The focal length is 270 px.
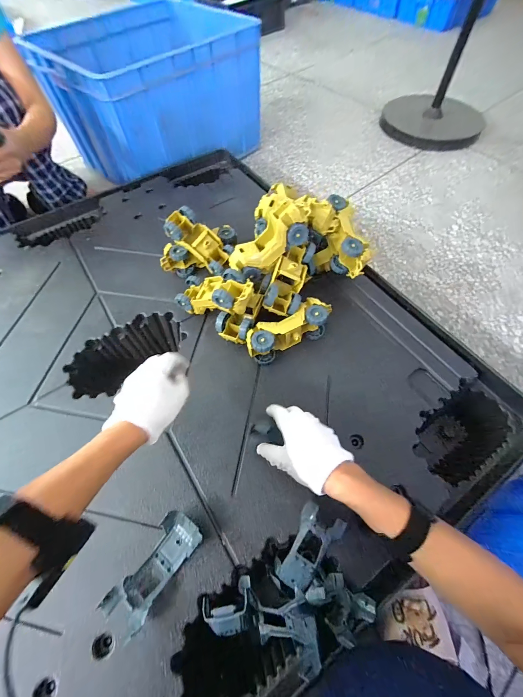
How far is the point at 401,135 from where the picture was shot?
1.04 meters

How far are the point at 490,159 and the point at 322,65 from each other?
109.7 centimetres

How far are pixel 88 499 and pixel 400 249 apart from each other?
0.92 metres

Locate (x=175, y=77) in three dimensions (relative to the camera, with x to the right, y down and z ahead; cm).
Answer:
(-23.4, -73.5, 73.6)

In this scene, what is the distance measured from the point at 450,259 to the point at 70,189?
1.15 metres

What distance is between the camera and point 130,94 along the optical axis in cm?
69.0

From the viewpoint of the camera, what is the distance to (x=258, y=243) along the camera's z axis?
515 millimetres

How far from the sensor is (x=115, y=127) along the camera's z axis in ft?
2.41

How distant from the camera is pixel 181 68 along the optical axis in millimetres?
736

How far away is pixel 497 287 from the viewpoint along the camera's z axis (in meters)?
0.72

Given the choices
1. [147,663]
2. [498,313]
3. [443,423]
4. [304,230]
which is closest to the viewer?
[147,663]

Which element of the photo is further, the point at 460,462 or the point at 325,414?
the point at 460,462

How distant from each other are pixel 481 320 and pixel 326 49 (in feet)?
6.04

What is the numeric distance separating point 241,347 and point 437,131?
1.18m

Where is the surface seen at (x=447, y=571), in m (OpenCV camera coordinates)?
(0.183, 0.220, 0.268)

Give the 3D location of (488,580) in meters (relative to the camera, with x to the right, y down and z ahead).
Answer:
(0.213, 0.218, 0.255)

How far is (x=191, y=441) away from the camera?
44.7 cm

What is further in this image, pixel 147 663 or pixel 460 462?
pixel 460 462

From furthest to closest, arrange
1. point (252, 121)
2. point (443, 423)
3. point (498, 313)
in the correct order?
1. point (252, 121)
2. point (498, 313)
3. point (443, 423)

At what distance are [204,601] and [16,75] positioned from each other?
108.2 centimetres

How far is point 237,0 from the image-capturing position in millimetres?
1623

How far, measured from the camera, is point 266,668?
0.36 metres

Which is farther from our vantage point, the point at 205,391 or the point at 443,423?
the point at 443,423
